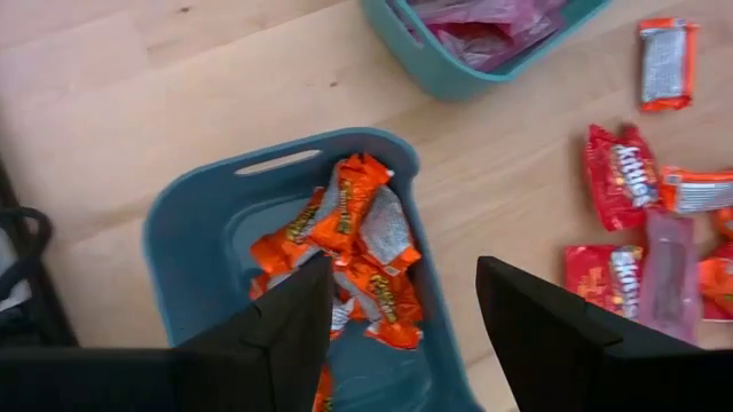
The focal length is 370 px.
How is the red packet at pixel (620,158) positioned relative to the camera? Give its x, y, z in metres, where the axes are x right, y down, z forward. (0.190, -0.038, 0.279)
